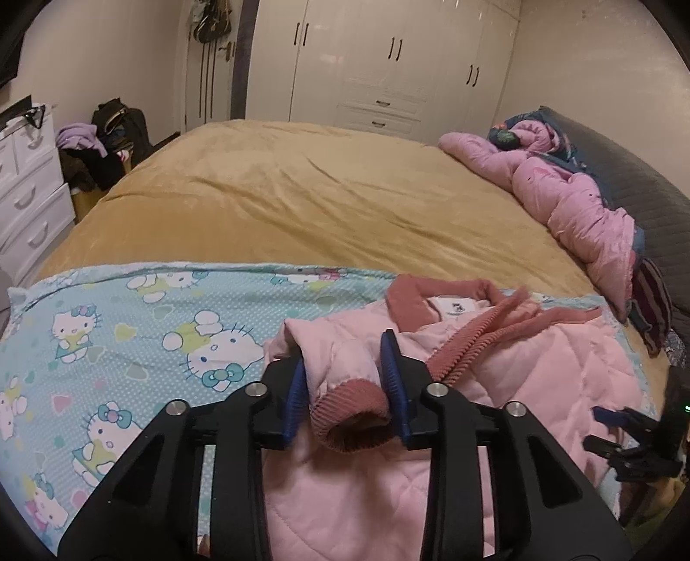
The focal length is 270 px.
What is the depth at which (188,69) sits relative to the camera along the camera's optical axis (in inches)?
69.44

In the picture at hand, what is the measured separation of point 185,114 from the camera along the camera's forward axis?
212.9cm

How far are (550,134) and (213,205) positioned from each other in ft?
4.984

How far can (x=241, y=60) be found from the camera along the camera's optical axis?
1.570m

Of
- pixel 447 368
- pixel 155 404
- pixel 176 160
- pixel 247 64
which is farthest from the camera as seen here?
pixel 247 64

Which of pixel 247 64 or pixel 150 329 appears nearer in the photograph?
pixel 150 329

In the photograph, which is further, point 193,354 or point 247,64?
point 247,64

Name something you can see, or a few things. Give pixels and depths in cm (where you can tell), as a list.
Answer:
- jacket [496,389]
- quilt [575,202]
- blanket [127,337]: 25.5 cm

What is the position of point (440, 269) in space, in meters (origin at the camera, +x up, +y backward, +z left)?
(0.021, -0.479, -0.179)

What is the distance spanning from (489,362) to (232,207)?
533mm

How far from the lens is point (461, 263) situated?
1.675 ft

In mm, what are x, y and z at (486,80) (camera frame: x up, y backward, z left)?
(1924, -1762, -1377)

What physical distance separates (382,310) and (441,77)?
98.35 inches

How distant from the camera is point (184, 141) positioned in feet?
2.692

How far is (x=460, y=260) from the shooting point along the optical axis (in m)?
0.518

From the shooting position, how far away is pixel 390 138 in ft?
4.224

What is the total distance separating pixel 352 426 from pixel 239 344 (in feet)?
0.804

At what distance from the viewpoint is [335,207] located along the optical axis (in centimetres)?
57.9
